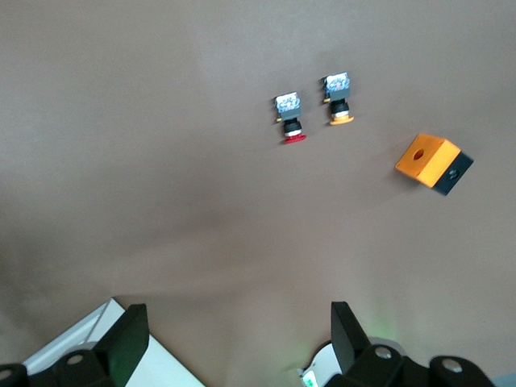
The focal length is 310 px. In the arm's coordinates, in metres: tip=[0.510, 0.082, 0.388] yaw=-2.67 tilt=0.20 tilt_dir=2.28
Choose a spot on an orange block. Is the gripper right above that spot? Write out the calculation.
Orange block: at (429, 156)
Going straight down, the gripper lands at: (240, 160)
Offset right in the image: about 0.301 m
Offset up in the image: about 0.011 m
Image right, in the arm's axes = (cos(yaw), sin(yaw)) = (cos(-2.67), sin(-2.67)) = (-0.891, -0.454)
Image up, in the arm's axes = (-sin(yaw), cos(yaw)) = (0.454, -0.891)
Move = offset right * image right + offset up * image up = 0.301 * (-0.891, -0.454) + 0.011 * (0.454, -0.891) = (-0.263, -0.146) m
New position = tip + move = (0.510, 0.082) + (-0.263, -0.146) = (0.247, -0.064) m
Distance to move = sqrt((-0.263)^2 + (-0.146)^2) = 0.301 m
Lined up (within 0.02 m)? 0.301 >= 0.02, so no
